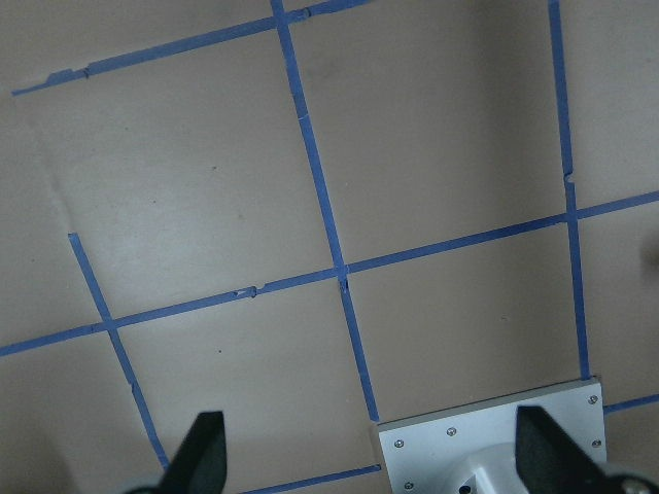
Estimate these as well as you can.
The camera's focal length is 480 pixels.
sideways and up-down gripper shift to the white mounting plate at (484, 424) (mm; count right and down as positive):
(158, 182)
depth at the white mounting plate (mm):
536
